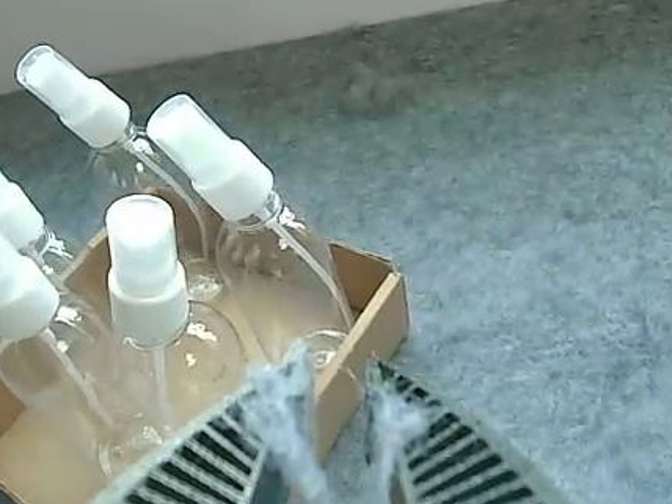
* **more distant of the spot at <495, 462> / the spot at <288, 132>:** The spot at <288, 132>
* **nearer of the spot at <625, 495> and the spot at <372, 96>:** The spot at <625, 495>
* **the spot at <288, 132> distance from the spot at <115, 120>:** 16 cm
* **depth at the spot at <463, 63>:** 43 cm
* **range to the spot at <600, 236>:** 33 cm
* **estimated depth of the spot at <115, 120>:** 28 cm
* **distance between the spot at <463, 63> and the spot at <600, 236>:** 15 cm
